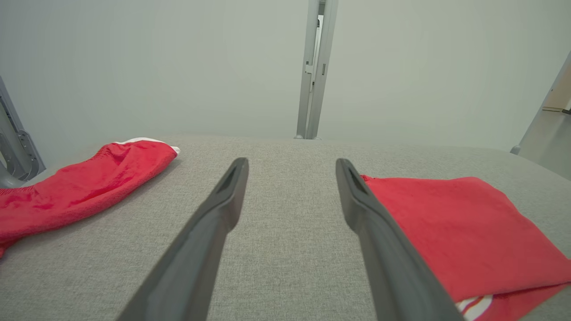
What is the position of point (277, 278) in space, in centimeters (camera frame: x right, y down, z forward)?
(-0.7, 12.1, 21.1)

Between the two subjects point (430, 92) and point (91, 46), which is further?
point (430, 92)

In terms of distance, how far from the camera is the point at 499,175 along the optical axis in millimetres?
412

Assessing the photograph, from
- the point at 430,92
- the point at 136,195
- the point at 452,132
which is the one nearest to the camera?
the point at 136,195

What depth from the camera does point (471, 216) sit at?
0.249 meters

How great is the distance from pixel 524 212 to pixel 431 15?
24.89 inches

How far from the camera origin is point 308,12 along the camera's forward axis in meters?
0.643

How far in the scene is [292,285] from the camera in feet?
0.679

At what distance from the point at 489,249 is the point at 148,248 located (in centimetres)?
36.3

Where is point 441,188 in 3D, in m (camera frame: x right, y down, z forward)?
(0.210, 0.046, 0.288)

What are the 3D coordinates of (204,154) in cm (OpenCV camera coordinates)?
(-14.6, 0.1, 39.9)

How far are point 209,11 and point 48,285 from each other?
0.693 m

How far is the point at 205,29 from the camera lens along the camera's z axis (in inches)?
25.33

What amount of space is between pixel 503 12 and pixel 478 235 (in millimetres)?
865

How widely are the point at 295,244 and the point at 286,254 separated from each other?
0.054 feet

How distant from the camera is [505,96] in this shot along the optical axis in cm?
81.1

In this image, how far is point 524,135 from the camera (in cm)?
90.9

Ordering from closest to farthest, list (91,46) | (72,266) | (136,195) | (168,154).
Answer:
(72,266)
(136,195)
(168,154)
(91,46)

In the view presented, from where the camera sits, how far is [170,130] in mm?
787

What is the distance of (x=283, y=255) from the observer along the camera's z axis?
9.11 inches

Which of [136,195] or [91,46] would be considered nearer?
[136,195]

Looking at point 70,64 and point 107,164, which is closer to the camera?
point 107,164

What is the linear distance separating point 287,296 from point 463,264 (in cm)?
17.8
